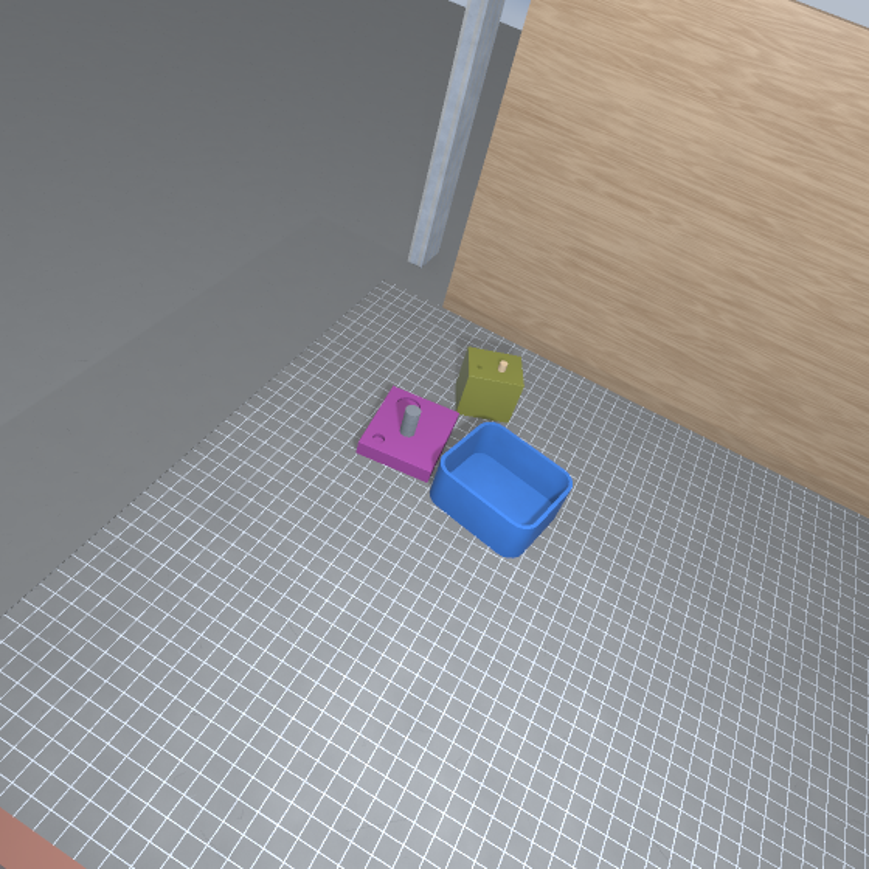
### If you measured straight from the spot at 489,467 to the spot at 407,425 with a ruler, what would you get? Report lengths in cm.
11.2cm.

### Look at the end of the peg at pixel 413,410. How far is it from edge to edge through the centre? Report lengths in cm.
1.8cm.

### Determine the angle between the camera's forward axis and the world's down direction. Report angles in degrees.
45°.

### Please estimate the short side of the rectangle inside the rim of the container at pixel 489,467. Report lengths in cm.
10.0cm.

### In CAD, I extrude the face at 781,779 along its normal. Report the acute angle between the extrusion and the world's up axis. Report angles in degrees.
0°.

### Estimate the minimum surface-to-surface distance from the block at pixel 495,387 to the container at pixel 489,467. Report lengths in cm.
5.9cm.

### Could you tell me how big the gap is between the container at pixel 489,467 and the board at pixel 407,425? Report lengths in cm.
0.6cm.

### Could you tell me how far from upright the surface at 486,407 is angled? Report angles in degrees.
0°.

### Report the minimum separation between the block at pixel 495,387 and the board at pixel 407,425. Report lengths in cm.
1.6cm.

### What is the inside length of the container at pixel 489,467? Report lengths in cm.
11.7cm.

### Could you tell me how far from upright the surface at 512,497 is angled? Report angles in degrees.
90°.

